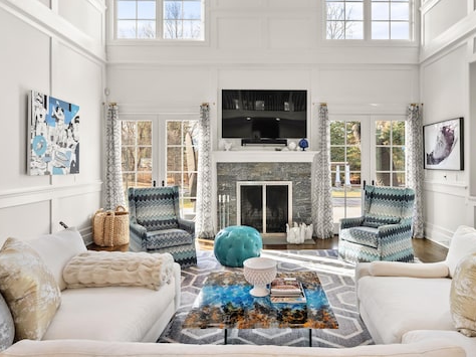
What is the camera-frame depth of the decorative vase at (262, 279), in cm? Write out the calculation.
Opposite edges: (260, 256), (260, 297)
Actual size across the view ≈ 27.3 cm
Size in the image = 297 − 256 = 41 px
Focal length ≈ 410 px
Depth = focal length × actual size / size in the image = 410 × 27.3 / 41 = 273.0 cm
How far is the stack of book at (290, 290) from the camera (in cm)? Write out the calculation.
Opposite edges: (269, 290), (304, 290)
Actual size across the view ≈ 23.0 cm
Size in the image = 304 − 269 = 35 px
Depth = focal length × actual size / size in the image = 410 × 23.0 / 35 = 269.4 cm
